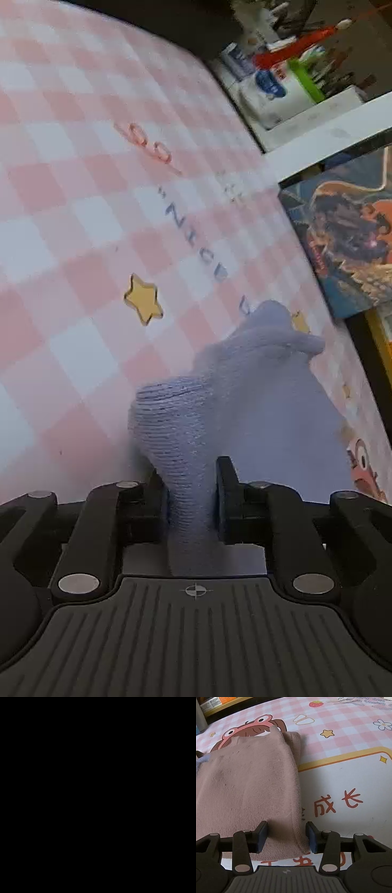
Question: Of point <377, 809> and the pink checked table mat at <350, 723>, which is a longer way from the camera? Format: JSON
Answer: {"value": "pink checked table mat at <350, 723>"}

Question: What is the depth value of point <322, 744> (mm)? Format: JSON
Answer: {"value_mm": 238}

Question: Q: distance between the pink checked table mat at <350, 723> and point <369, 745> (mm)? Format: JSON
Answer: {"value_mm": 74}

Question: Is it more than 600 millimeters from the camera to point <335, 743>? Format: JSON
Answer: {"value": false}

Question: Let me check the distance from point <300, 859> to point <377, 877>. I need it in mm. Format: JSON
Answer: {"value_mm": 98}

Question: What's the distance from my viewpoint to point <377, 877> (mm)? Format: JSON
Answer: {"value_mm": 48}

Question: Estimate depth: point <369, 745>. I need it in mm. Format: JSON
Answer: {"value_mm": 215}

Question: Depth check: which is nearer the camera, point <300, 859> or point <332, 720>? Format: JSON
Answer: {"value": "point <300, 859>"}

